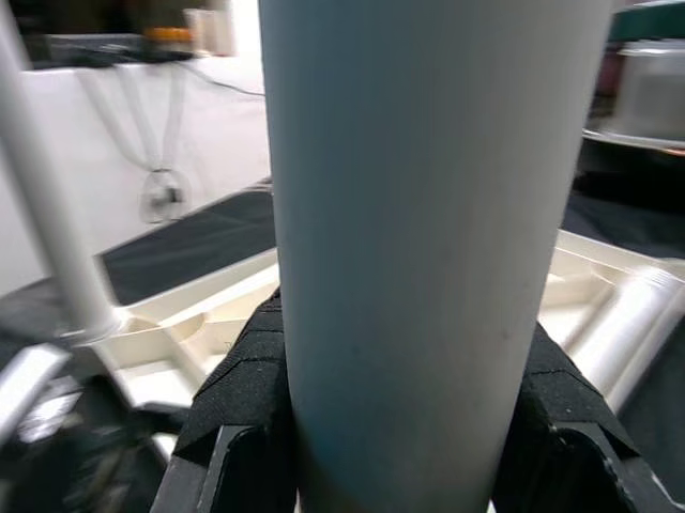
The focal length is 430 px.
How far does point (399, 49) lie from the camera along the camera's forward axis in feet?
0.14

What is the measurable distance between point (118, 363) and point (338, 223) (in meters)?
0.34

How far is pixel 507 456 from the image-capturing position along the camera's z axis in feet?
0.22

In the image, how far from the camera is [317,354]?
0.187ft

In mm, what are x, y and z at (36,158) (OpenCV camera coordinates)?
(-245, -76, 341)

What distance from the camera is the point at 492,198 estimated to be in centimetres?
4.9

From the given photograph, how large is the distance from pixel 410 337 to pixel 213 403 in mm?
31

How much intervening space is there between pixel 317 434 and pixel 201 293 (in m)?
0.37

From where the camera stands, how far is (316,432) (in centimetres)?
6.2

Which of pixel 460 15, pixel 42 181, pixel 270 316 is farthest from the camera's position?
pixel 42 181

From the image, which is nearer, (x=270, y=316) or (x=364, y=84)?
(x=364, y=84)

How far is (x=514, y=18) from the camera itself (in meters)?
0.04

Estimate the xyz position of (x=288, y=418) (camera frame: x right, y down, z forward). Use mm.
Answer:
(-9, 25, 65)

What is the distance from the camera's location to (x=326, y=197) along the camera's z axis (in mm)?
52

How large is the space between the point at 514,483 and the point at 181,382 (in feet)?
0.99

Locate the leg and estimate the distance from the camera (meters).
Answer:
(416, 257), 0.051 meters

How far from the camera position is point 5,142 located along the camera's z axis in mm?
326

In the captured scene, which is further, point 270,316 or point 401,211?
point 270,316
